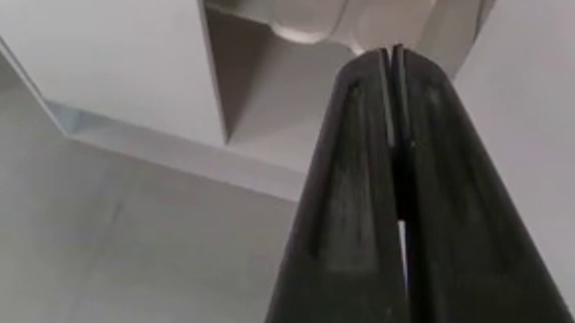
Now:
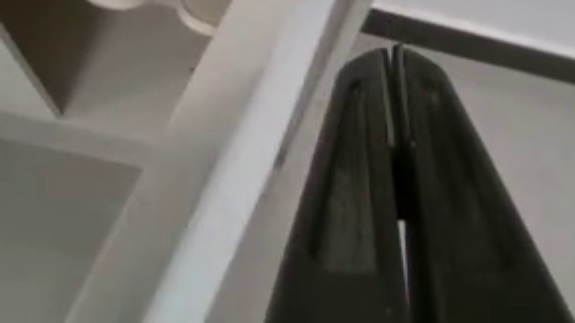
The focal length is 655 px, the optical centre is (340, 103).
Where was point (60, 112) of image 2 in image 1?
[227, 140]
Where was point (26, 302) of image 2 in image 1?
[182, 310]
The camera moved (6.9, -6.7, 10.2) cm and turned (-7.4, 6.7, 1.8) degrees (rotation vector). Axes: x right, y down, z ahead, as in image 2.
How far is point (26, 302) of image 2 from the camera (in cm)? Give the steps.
In image 1: (182, 310)
Lens distortion: small
Corrected for the turn = (182, 310) rotated by (7.4, -6.7, -1.8) degrees = (110, 232)
Disparity in x = 110 - 26 = 84 px
Pixels from centre = 110 - 340 = -230 px
Depth = (focal length · move right - pixels from centre · move ahead) / disparity = (655 · 6.9 - (-230) · 10.2) / 84 = (4519.5 - (-2346)) / 84 = 6865.5 / 84 = 81.7 cm
